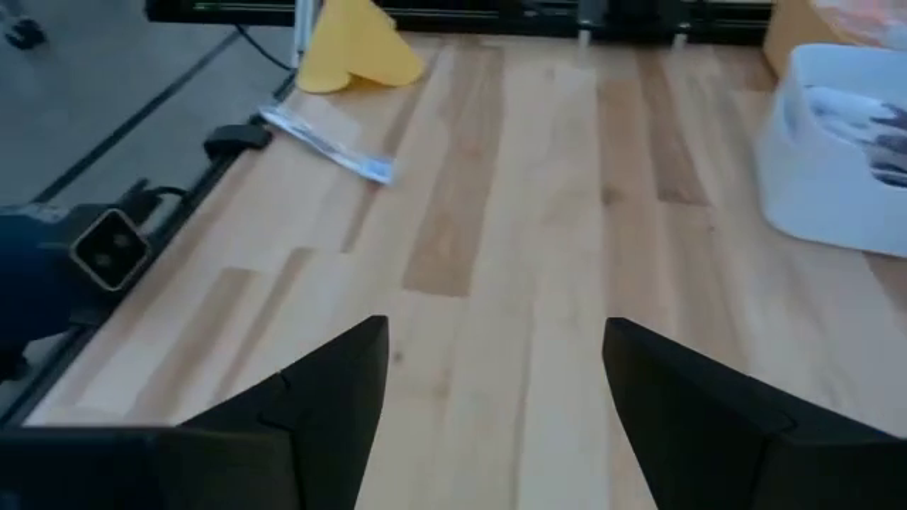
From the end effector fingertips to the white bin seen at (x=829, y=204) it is 308 mm.
